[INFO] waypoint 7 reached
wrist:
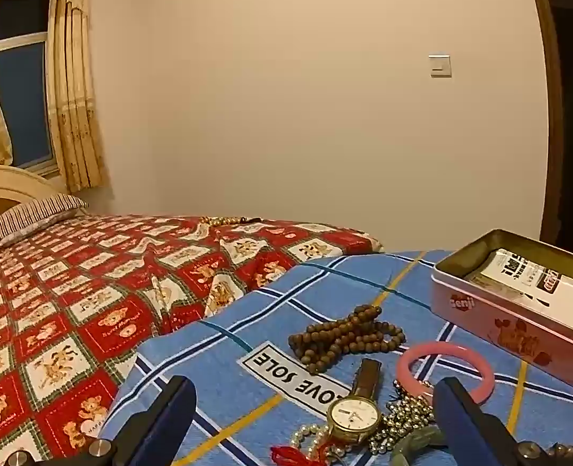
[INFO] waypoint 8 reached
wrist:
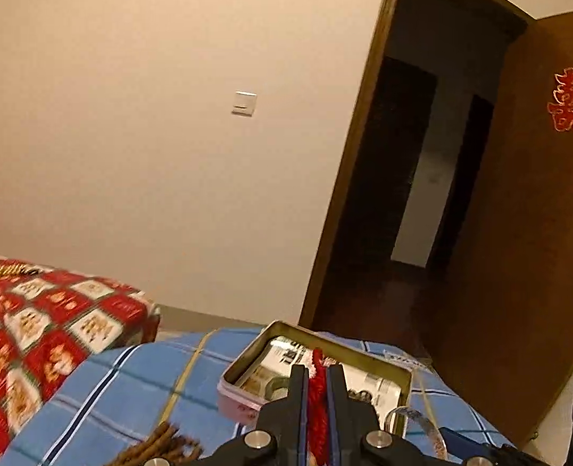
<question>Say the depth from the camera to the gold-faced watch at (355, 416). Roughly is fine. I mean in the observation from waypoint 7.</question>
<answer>17 cm</answer>
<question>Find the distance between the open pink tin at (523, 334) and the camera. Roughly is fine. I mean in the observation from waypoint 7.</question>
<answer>20 cm</answer>
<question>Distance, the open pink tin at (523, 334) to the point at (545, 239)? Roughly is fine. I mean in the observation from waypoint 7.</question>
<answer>120 cm</answer>
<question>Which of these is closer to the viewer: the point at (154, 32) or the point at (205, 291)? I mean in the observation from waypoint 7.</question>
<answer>the point at (205, 291)</answer>
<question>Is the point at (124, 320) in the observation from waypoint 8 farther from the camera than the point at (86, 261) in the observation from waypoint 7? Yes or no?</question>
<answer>no</answer>
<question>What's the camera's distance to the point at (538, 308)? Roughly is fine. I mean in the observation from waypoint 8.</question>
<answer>96 cm</answer>
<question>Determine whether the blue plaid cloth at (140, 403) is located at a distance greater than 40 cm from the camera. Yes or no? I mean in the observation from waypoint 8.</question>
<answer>no</answer>
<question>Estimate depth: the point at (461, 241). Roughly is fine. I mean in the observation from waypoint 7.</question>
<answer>126 cm</answer>
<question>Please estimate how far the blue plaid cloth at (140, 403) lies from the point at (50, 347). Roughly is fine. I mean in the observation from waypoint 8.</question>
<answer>17 cm</answer>
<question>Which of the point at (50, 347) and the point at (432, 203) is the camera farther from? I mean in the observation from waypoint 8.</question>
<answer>the point at (432, 203)</answer>
